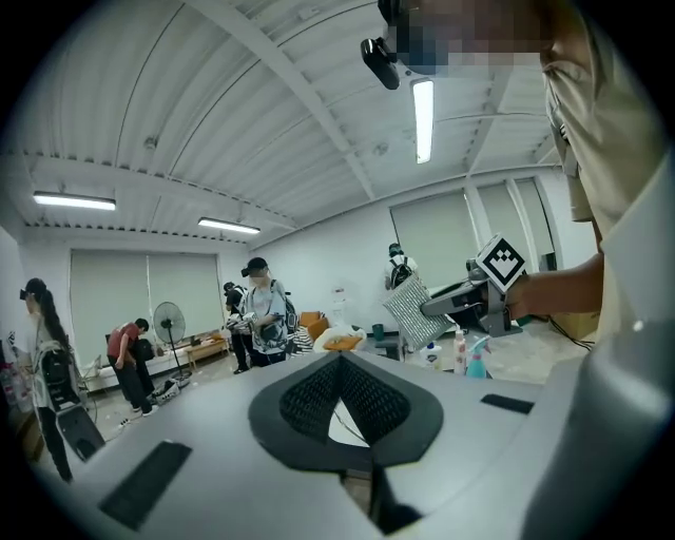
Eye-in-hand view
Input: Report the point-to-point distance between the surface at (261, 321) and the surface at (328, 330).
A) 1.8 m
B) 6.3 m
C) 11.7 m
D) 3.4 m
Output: A
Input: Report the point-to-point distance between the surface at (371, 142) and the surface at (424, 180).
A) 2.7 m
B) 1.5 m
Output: B
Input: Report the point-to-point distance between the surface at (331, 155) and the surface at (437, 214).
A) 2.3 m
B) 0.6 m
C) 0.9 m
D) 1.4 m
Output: A
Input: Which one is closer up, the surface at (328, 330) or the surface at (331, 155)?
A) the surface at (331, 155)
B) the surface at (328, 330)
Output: A
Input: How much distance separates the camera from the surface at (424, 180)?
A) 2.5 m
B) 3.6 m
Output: A
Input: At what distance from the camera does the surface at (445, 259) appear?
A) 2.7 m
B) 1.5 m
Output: A
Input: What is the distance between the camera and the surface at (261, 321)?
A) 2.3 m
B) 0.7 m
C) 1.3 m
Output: C
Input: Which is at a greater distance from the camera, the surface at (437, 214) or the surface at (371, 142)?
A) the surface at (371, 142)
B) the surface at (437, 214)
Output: B
